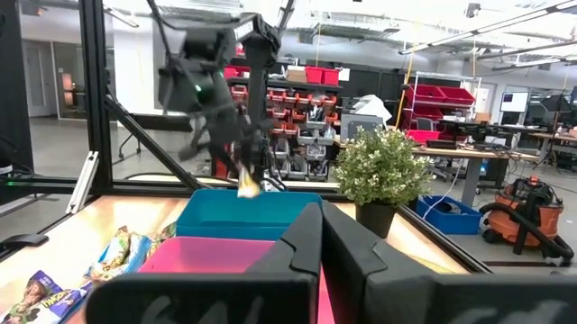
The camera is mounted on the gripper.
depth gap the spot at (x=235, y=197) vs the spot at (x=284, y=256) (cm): 53.1
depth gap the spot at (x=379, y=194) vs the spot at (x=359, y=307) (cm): 43.6
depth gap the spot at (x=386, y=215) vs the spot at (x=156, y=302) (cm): 51.8
